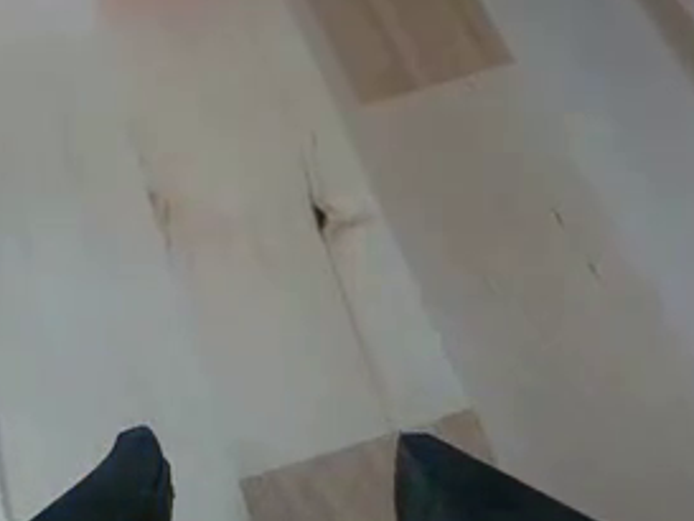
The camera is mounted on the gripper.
Estimate the camera's range to the point at <232, 245>. Use mm. Digits only.

173

In terms of distance from the camera, by what margin does the point at <1, 47> exceed the point at <461, 324> in mm? Digits only.

28

depth from camera for the point at <359, 118>
Use mm. Digits only.

191

how far is it the point at <1, 47> to the point at <461, 324>
Use mm. Digits only.

128

